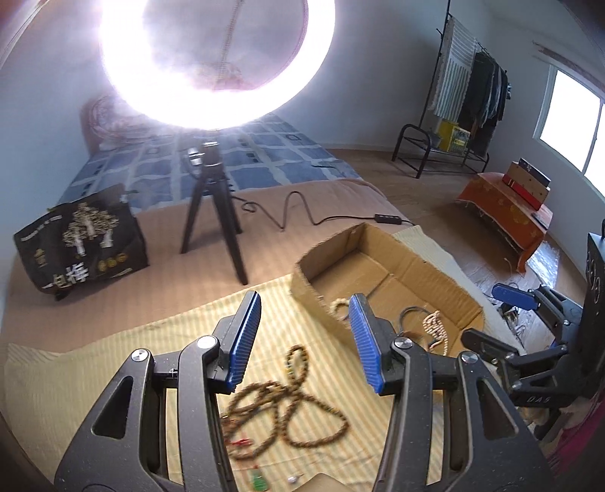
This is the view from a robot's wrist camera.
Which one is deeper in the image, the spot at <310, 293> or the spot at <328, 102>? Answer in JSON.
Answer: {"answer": "spot at <328, 102>"}
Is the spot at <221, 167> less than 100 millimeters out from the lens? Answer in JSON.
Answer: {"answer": false}
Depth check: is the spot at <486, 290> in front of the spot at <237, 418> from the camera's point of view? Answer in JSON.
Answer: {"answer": false}
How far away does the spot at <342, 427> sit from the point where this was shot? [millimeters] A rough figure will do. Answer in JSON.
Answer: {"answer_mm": 194}
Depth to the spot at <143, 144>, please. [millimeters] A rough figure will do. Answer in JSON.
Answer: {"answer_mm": 747}
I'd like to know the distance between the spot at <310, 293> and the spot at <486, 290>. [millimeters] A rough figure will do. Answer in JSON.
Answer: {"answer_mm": 1066}
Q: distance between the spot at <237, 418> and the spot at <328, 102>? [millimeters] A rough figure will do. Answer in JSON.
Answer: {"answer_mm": 1861}
